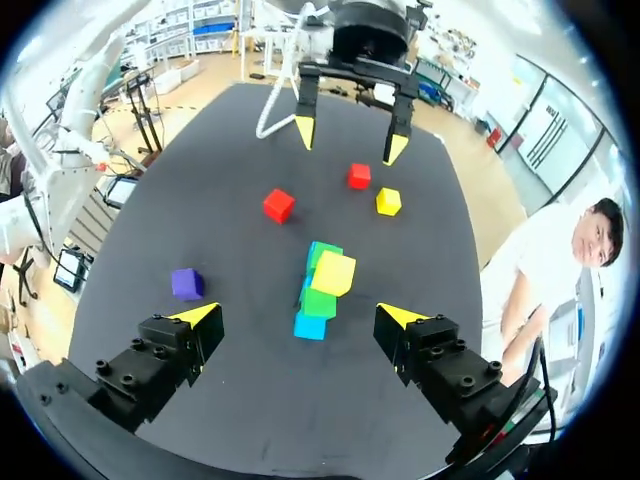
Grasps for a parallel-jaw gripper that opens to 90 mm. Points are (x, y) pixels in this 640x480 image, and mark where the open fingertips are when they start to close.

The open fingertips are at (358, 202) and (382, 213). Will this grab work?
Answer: No

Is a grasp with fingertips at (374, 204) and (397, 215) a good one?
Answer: Yes

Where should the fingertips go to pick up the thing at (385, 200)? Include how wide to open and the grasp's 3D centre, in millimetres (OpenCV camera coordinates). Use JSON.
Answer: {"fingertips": [[380, 186], [380, 221]], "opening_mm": 75, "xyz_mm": [122, -49, 335]}

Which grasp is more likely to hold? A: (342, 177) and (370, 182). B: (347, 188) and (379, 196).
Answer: A

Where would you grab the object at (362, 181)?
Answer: [[343, 169], [370, 192]]

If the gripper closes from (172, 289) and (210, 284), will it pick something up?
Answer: Yes

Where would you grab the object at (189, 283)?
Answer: [[190, 258], [191, 318]]

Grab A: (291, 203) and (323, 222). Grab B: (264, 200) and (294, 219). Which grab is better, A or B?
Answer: B

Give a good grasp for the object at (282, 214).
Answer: [[262, 224], [293, 196]]

